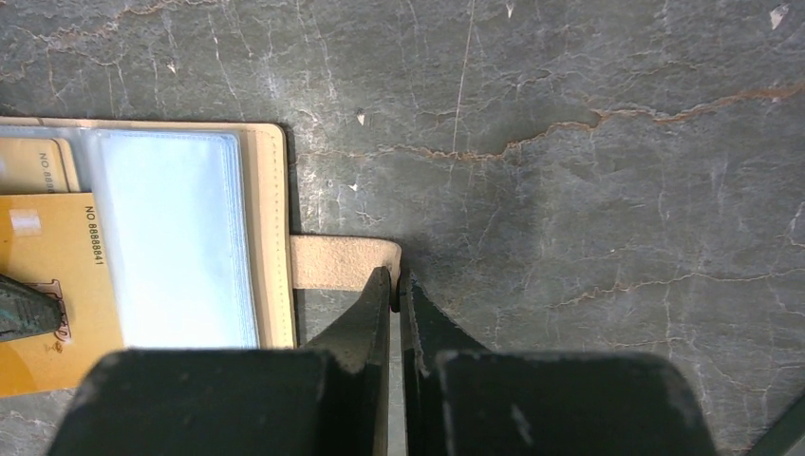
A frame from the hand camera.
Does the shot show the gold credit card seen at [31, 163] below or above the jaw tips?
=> above
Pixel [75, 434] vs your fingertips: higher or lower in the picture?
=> lower
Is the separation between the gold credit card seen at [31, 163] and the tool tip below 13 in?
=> yes
